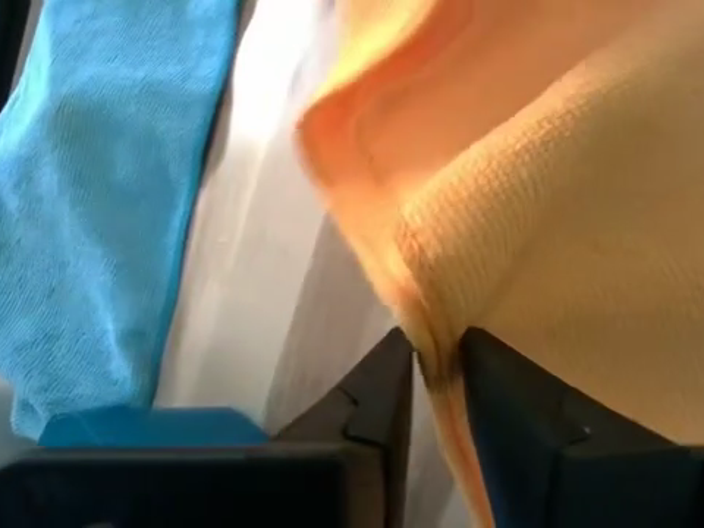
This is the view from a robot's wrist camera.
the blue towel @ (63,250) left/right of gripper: left
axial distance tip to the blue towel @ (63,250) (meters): 0.128
